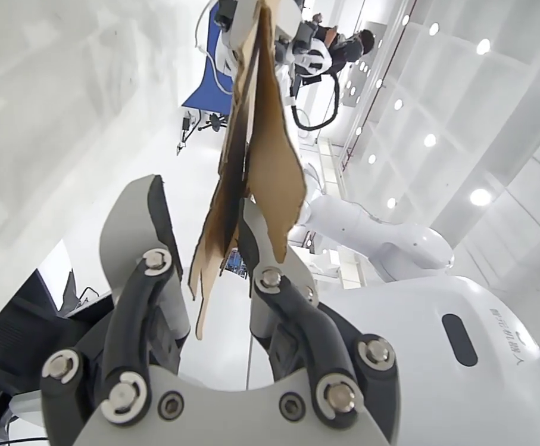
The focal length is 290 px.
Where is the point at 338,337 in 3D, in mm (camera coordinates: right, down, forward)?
(18, 29, 77)

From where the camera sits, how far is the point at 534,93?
4.105 m

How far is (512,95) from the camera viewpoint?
4.306 meters

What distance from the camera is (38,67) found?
156 mm

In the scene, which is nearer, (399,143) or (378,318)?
(378,318)

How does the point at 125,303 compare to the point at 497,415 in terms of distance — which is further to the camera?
the point at 497,415

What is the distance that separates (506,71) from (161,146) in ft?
17.033

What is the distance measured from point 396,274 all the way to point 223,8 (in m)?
0.567

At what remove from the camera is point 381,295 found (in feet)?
1.522

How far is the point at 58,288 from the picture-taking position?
2.389 ft

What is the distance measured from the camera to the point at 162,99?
0.391m

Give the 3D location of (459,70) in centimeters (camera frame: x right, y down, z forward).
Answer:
(334.8, -267.6, 513.2)

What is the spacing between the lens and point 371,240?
613 mm

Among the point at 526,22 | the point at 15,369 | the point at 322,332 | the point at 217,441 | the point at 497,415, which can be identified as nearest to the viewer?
the point at 217,441

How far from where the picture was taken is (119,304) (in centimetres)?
7.4

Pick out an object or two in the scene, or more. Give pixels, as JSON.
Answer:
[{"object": "carton", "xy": [261, 135]}]

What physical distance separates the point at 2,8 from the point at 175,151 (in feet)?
9.377

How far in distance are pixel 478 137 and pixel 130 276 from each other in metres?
5.972
